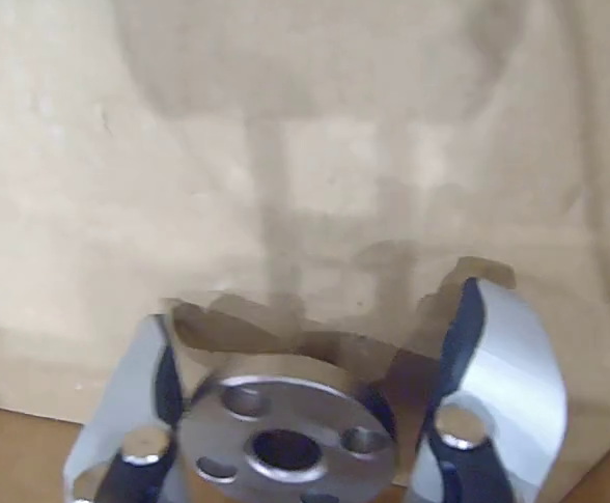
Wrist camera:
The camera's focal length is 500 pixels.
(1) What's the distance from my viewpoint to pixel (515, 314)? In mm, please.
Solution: 100 millimetres.
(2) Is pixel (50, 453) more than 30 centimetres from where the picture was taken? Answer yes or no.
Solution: No.
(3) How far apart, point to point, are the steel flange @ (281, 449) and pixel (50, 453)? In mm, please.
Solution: 90 millimetres.
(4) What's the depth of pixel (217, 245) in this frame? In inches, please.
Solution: 4.8 inches.
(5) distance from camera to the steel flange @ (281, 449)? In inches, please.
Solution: 5.3 inches.
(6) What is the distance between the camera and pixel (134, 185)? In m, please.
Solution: 0.117 metres.
